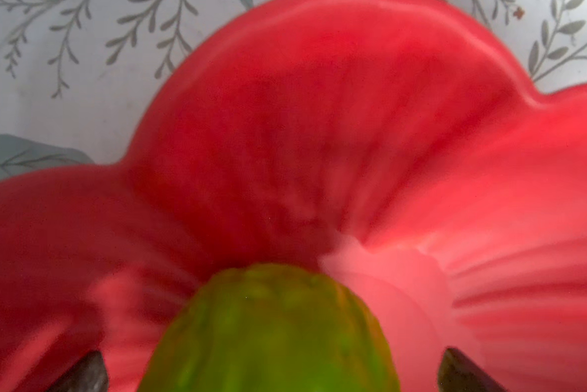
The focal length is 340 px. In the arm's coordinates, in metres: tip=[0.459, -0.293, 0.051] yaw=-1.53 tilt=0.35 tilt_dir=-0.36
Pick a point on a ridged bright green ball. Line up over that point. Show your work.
Ridged bright green ball: at (268, 391)
Spot straight below the gripper: (255, 312)
Offset right in the picture ≈ -0.004 m
Offset up in the picture ≈ 0.015 m (as if seen from straight overhead; perspective puts the point's pixel below the landing spot)
Picture right, in the arm's axes = (cos(yaw), sin(yaw)) = (cos(-1.53), sin(-1.53)) = (0.041, -0.999)
Picture up, in the arm's axes = (-sin(yaw), cos(yaw)) = (0.999, 0.041)
Move = offset right * picture right + offset up * picture up = -0.004 * (0.041, -0.999) + 0.015 * (0.999, 0.041) = (0.015, 0.005) m
Target = tip + move = (0.459, -0.293) + (0.015, 0.005) = (0.474, -0.288) m
Length of the move = sqrt(0.015^2 + 0.005^2) = 0.016 m
Lined up before the move (within 0.02 m)? 0.016 < 0.02, so yes
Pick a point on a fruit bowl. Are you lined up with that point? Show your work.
Fruit bowl: at (351, 142)
Spot straight below the gripper: (255, 312)
Offset right in the picture ≈ 0.025 m
Offset up in the picture ≈ 0.059 m
Picture right, in the arm's axes = (cos(yaw), sin(yaw)) = (cos(-1.53), sin(-1.53)) = (0.041, -0.999)
Picture up, in the arm's axes = (-sin(yaw), cos(yaw)) = (0.999, 0.041)
Move = offset right * picture right + offset up * picture up = 0.025 * (0.041, -0.999) + 0.059 * (0.999, 0.041) = (0.060, -0.023) m
Target = tip + move = (0.459, -0.293) + (0.060, -0.023) = (0.519, -0.316) m
Length of the move = sqrt(0.060^2 + (-0.023)^2) = 0.064 m
Lined up (within 0.02 m)? 0.064 >= 0.02, so no
